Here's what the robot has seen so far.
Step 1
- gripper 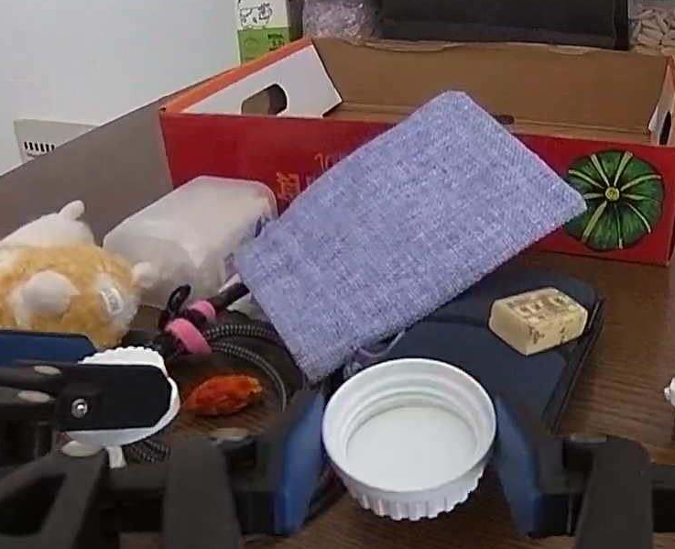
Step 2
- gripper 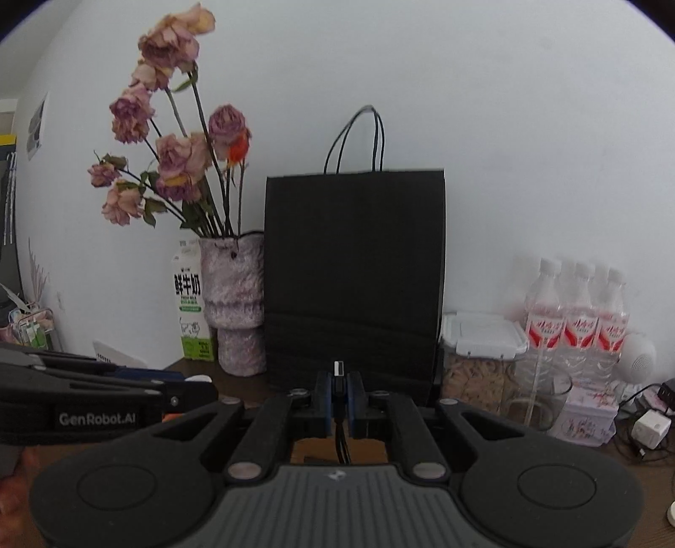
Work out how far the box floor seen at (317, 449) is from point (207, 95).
700 millimetres
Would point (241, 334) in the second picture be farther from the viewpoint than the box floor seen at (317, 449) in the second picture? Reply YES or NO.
YES
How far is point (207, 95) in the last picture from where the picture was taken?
526 millimetres
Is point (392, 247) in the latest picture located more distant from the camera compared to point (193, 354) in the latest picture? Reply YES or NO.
NO
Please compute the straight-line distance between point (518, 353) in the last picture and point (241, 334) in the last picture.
424 millimetres
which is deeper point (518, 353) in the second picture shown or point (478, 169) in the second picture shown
point (478, 169) in the second picture shown
